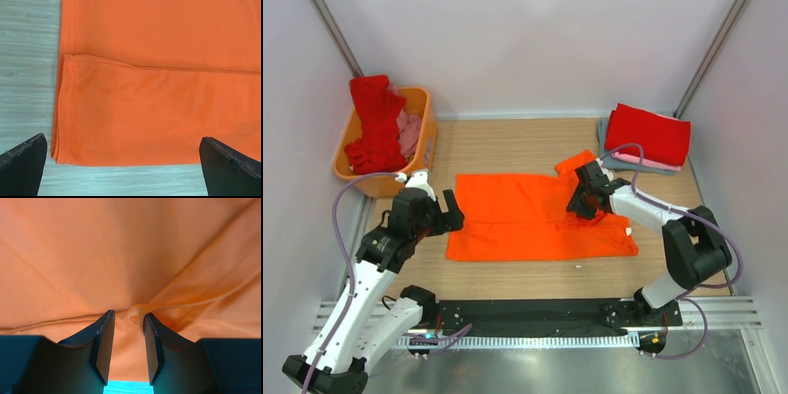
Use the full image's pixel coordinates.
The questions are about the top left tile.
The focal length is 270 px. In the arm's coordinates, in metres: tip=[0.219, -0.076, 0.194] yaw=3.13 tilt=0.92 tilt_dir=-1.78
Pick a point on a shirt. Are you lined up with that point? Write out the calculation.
Shirt: pixel (185, 44)
Spot straight below the gripper: (89, 124)
Offset right in the image: about 0.127 m
Offset up in the image: about 0.104 m
Image right, in the arm's axes = (cos(yaw), sin(yaw)) = (cos(3.13), sin(3.13)) = (-1.000, 0.012)
Image up, in the arm's axes = (-sin(yaw), cos(yaw)) = (-0.012, -1.000)
Move = offset right * image right + offset up * image up = 0.127 * (-1.000, 0.012) + 0.104 * (-0.012, -1.000) = (-0.128, -0.102) m
New position = tip + move = (0.219, -0.076) + (-0.128, -0.102) = (0.091, -0.178) m
Length of the move = sqrt((-0.128)^2 + (-0.102)^2) = 0.164 m
Lined up (within 0.02 m)? 0.164 >= 0.02, so no
